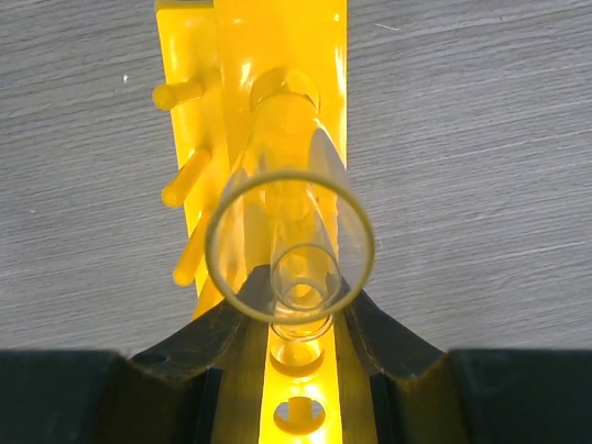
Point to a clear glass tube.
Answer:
(291, 215)

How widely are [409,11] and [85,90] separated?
164mm

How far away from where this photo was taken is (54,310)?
0.26 m

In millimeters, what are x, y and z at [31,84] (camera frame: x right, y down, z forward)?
(-130, -68, 215)

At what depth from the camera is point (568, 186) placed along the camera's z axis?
9.51 inches

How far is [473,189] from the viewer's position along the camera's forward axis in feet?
0.79

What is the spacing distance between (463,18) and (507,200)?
102 mm

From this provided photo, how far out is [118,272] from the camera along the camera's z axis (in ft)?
0.83

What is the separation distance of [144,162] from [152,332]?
0.11 metres

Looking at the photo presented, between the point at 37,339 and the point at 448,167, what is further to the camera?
the point at 37,339

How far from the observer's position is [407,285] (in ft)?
0.86

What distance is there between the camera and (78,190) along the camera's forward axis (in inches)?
9.26

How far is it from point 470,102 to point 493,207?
62mm

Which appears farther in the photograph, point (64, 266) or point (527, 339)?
point (527, 339)

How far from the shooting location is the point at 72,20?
0.674 ft

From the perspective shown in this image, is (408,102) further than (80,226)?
No

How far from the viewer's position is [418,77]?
218 mm

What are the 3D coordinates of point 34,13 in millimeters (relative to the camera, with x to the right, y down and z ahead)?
(-121, -97, 204)
